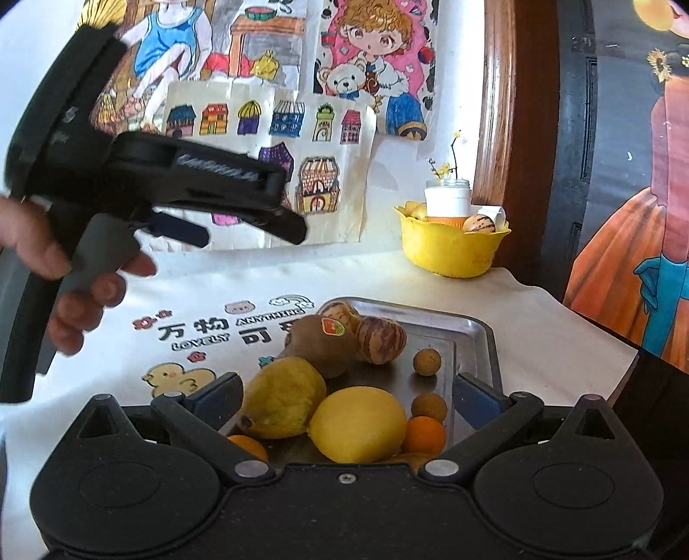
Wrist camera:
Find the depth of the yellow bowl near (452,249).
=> The yellow bowl near (452,249) sits about 49.3 cm away.
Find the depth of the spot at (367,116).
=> The spot at (367,116) sits about 51.7 cm away.
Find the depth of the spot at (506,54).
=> The spot at (506,54) sits about 46.6 cm away.
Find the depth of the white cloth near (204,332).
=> The white cloth near (204,332) sits about 33.7 cm away.
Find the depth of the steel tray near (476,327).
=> The steel tray near (476,327) sits about 36.3 cm away.
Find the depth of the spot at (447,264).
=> The spot at (447,264) sits about 51.3 cm away.
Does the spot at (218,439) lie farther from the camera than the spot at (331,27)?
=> No
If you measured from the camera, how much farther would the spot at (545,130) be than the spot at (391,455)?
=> The spot at (545,130) is 39.9 cm farther back.
